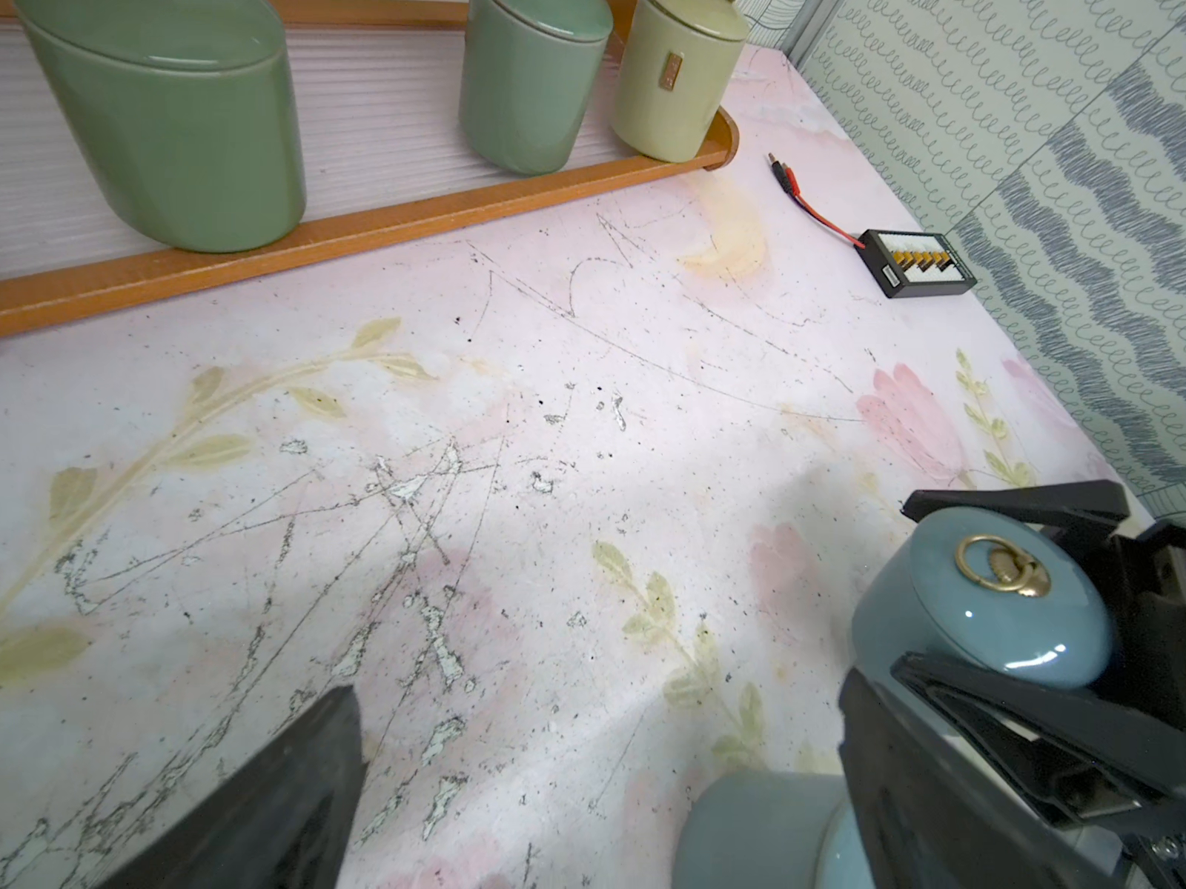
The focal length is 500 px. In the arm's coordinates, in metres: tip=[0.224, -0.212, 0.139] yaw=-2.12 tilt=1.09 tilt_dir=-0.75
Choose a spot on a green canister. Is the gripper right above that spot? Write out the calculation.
Green canister: at (686, 35)
Going straight down, the gripper lands at: (487, 748)
Error right in the image ≈ 0.061 m
Error up in the image ≈ 0.368 m
Image right, in the arm's axes = (cos(yaw), sin(yaw)) = (cos(-2.12), sin(-2.12)) = (-0.522, -0.853)
Image up, in the arm's axes = (-sin(yaw), cos(yaw)) = (0.853, -0.522)
Move = error right × image right + error up × image up = 0.061 × (-0.522, -0.853) + 0.368 × (0.853, -0.522) = (0.282, -0.244) m
New position = tip + move = (0.224, -0.212) + (0.282, -0.244) = (0.506, -0.456) m
Length of the move = √(0.282² + (-0.244)²) = 0.373 m
Lined up (within 0.02 m)? 0.373 ≥ 0.02, so no
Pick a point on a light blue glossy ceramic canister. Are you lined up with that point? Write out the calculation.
Light blue glossy ceramic canister: at (978, 594)
Going straight down, the gripper lands at: (487, 748)
Error right in the image ≈ 0.171 m
Error up in the image ≈ 0.047 m
Image right, in the arm's axes = (cos(yaw), sin(yaw)) = (cos(-2.12), sin(-2.12)) = (-0.522, -0.853)
Image up, in the arm's axes = (-sin(yaw), cos(yaw)) = (0.853, -0.522)
Move = error right × image right + error up × image up = 0.171 × (-0.522, -0.853) + 0.047 × (0.853, -0.522) = (-0.049, -0.170) m
New position = tip + move = (0.224, -0.212) + (-0.049, -0.170) = (0.175, -0.382) m
Length of the move = √((-0.049)² + (-0.170)²) = 0.177 m
Lined up (within 0.02 m)? 0.177 ≥ 0.02, so no
